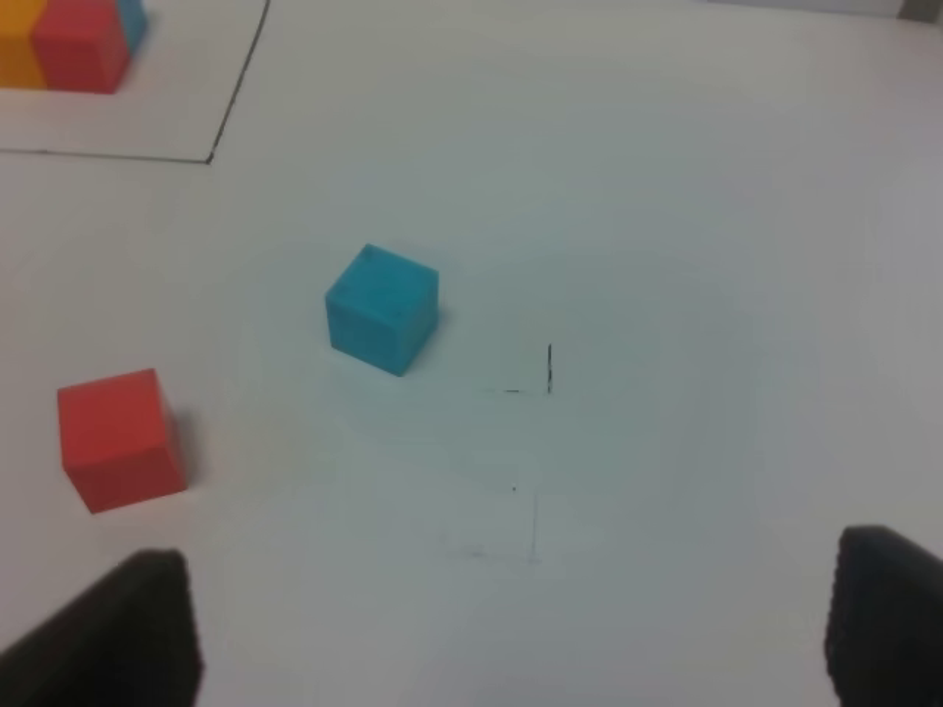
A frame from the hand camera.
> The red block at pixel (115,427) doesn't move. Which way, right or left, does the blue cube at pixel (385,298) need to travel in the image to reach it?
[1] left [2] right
1
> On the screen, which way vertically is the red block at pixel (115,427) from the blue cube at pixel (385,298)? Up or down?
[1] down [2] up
1
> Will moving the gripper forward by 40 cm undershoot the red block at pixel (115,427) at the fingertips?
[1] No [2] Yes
1
